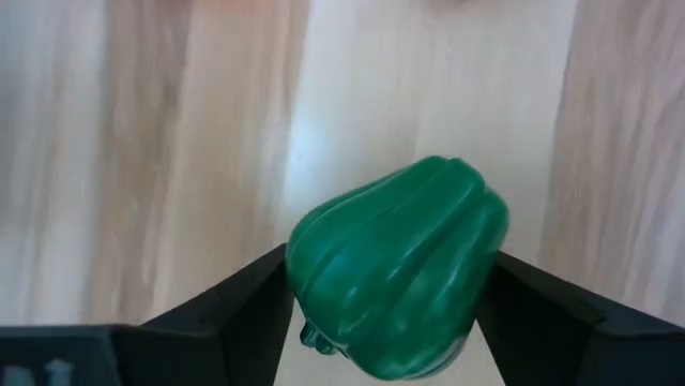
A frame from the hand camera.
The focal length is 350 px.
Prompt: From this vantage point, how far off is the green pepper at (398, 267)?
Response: Maybe 7.4 cm.

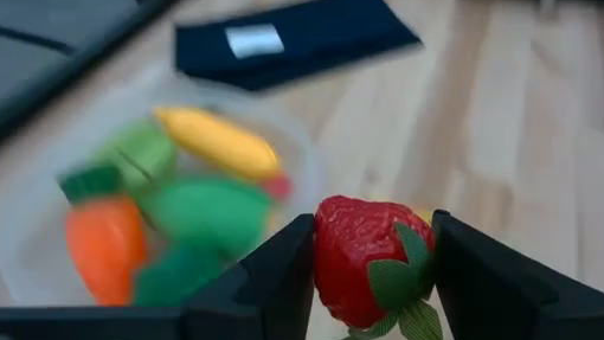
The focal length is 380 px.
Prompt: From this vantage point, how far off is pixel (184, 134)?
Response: Maybe 27.1 cm.

